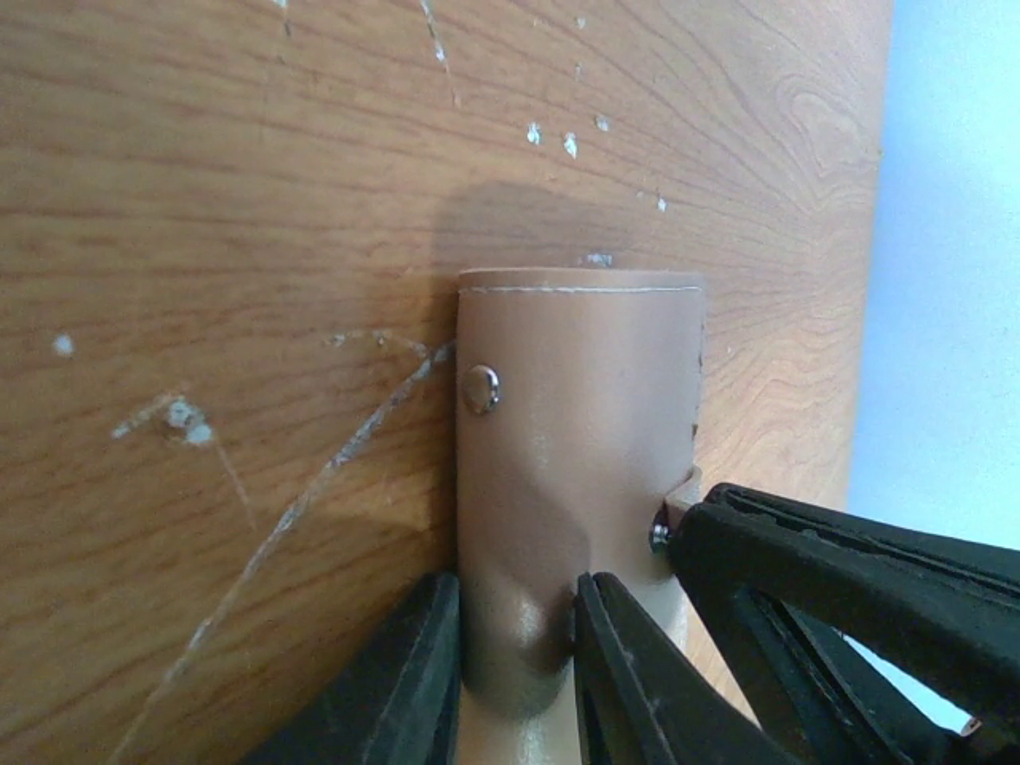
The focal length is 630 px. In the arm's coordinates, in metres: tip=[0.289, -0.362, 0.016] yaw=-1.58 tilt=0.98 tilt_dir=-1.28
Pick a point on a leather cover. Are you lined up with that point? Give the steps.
Leather cover: at (571, 462)
Going straight down, the gripper lands at: (513, 612)
Error right in the picture ~ 0.002 m
Error up in the picture ~ 0.024 m
Picture right, in the arm's axes = (cos(yaw), sin(yaw)) = (cos(-1.58), sin(-1.58)) = (-0.009, -1.000)
Picture up, in the arm's axes = (-sin(yaw), cos(yaw)) = (1.000, -0.009)
Move = error right * picture right + error up * picture up = 0.002 * (-0.009, -1.000) + 0.024 * (1.000, -0.009) = (0.024, -0.002) m
Target = tip + move = (0.289, -0.362) + (0.024, -0.002) = (0.313, -0.364) m
Length of the move = sqrt(0.024**2 + (-0.002)**2) = 0.024 m
Lined up (within 0.02 m)? 0.024 >= 0.02, so no
